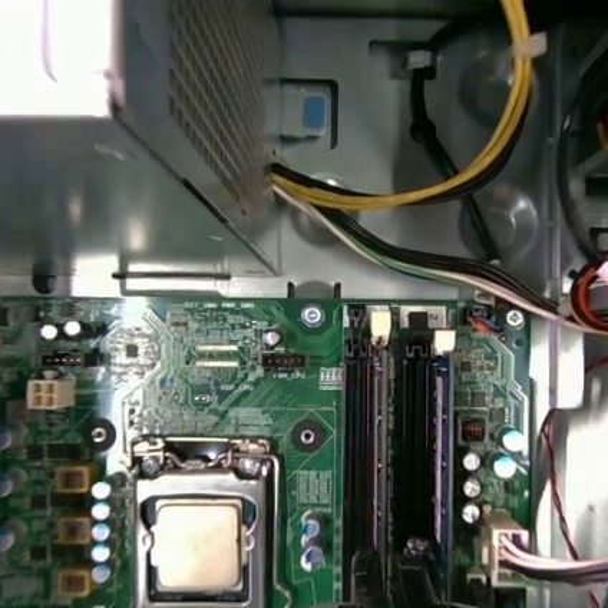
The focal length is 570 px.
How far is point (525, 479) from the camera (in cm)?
20.3
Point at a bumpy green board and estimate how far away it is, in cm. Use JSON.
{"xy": [181, 372], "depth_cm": 20.5}
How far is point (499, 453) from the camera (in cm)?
20.1
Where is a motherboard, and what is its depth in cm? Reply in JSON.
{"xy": [134, 472], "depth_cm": 20.1}
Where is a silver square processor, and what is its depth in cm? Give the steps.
Pixel: (198, 551)
Endpoints: (197, 499), (197, 592)
Size in the image = 592 - 499 = 93 px
Actual size: about 3.4 cm
Depth = focal length * actual size / size in the image = 570 * 3.4 / 93 = 20.8 cm
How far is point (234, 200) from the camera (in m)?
0.131
